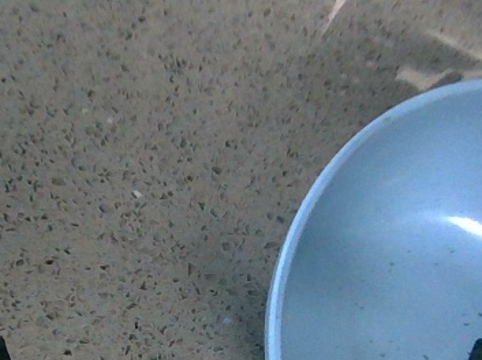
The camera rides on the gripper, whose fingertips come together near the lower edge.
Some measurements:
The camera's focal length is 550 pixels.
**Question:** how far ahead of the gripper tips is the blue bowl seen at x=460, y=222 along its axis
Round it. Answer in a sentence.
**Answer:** Depth-wise, along the approach, the blue bowl lies in front of the fingers by 8 cm.

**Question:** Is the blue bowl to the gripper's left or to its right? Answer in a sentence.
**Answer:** For alignment with the blue bowl, the direction of travel is right.

